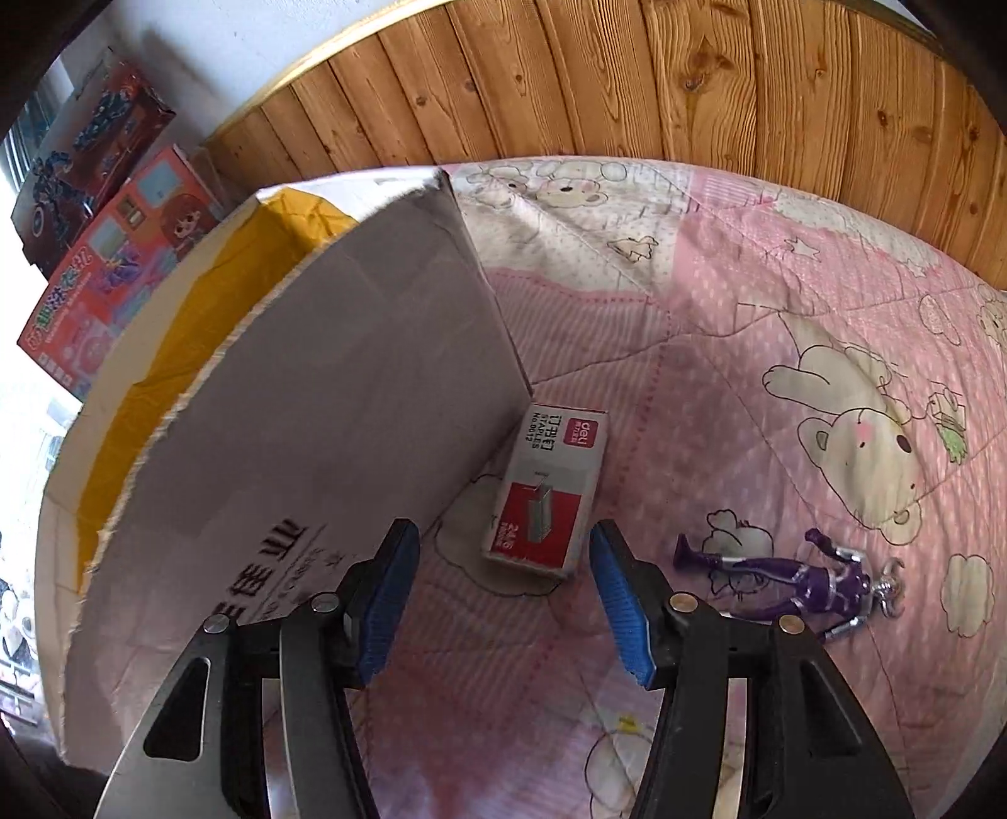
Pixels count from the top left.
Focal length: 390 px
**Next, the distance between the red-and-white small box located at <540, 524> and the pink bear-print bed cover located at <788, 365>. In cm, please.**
14.9 cm

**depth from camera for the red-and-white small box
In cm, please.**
14.3 cm

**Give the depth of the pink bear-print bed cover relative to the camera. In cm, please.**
15.7 cm

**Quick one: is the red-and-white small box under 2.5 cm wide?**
no

